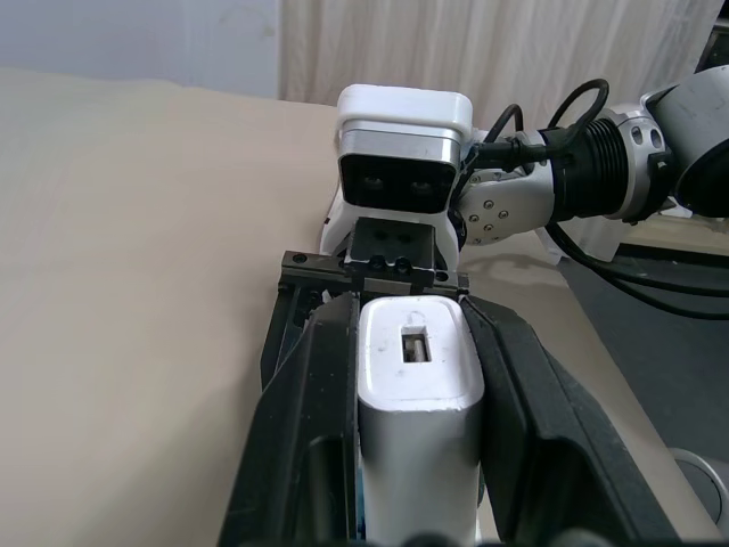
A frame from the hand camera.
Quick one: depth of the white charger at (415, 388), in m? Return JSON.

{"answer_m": 0.075}

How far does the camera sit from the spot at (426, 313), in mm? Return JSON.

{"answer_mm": 92}

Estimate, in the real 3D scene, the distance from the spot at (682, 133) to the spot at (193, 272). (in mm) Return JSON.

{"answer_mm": 283}

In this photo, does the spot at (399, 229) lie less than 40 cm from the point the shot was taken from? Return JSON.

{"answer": true}

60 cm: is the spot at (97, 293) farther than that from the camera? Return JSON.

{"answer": false}

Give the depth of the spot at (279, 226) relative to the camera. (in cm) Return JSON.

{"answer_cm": 32.5}

